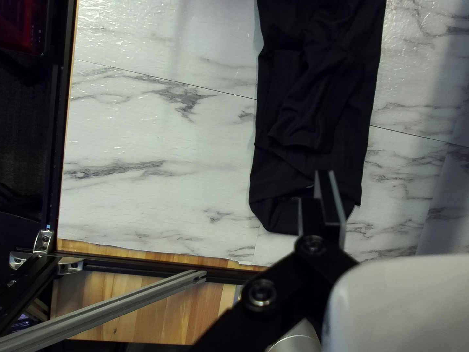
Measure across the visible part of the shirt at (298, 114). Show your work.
Physical size ≈ 19.0 cm
Edges: (256, 113), (370, 118)
Size in pixels = √((370 - 256)² + (118 - 113)²) = 114 px
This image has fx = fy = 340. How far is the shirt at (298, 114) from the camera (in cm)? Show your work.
Distance from the camera = focal length · physical size / size in pixels = 340 · 19.0 / 114 = 56.7 cm
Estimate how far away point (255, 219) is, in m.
0.580
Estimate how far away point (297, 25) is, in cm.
48.1
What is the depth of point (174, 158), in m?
0.531
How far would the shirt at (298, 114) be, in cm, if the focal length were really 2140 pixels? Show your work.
Distance from the camera = focal length · physical size / size in pixels = 2140 · 19.0 / 114 = 356.7 cm
